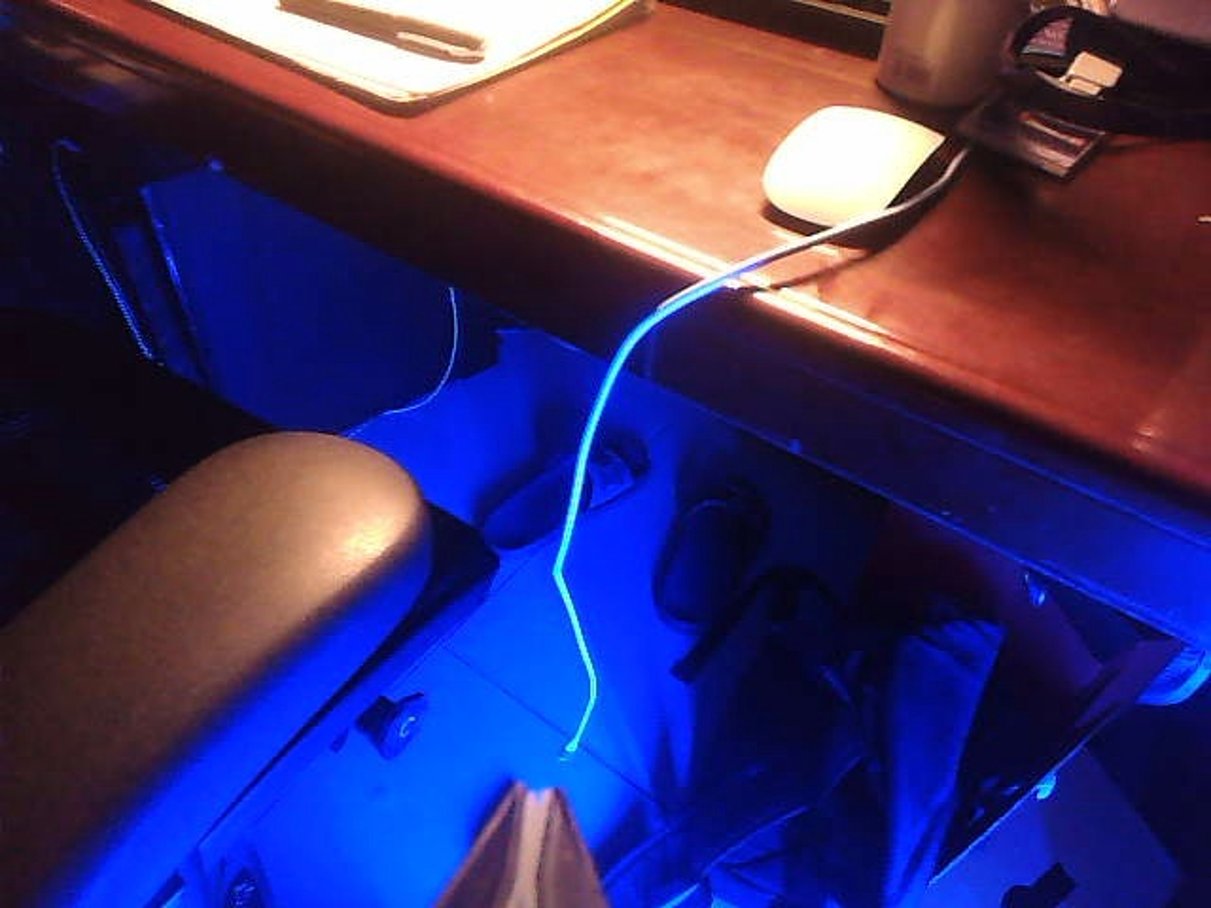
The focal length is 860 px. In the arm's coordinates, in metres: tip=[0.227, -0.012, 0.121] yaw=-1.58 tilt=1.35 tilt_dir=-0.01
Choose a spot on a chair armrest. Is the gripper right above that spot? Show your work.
Chair armrest: at (192, 606)
Going straight down, the gripper lands: below the image
Offset right in the image ≈ -0.125 m
Offset up in the image ≈ 0.126 m
Image right, in the arm's axes = (cos(yaw), sin(yaw)) = (cos(-1.58), sin(-1.58)) = (-0.009, -1.000)
Image up, in the arm's axes = (-sin(yaw), cos(yaw)) = (1.000, -0.009)
Move = offset right × image right + offset up × image up = -0.125 × (-0.009, -1.000) + 0.126 × (1.000, -0.009) = (0.127, 0.124) m
Goal = tip + move = (0.227, -0.012) + (0.127, 0.124) = (0.354, 0.112) m
Length of the move = √(0.127² + 0.124²) = 0.177 m
Lined up (within 0.02 m)? 0.177 ≥ 0.02, so no
